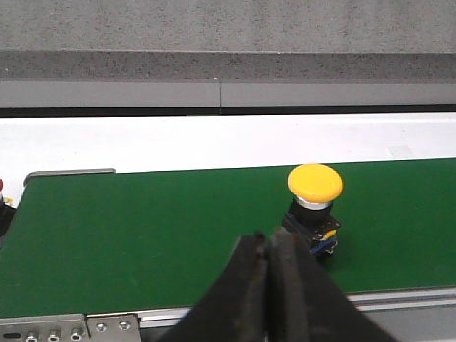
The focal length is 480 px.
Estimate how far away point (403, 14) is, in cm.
69.8
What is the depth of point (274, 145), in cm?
59.5
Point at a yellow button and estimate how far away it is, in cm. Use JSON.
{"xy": [316, 183], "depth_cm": 33.3}
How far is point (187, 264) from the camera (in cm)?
36.2
